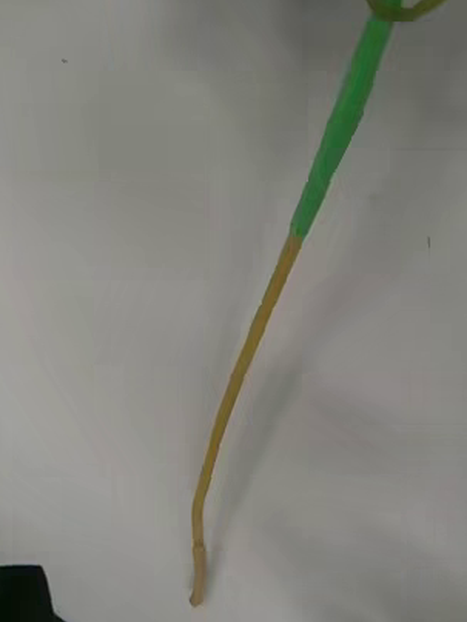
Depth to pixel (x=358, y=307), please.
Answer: 0.143 m
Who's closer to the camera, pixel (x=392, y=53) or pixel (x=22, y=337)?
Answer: Pixel (x=392, y=53)
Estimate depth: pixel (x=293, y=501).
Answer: 0.178 m
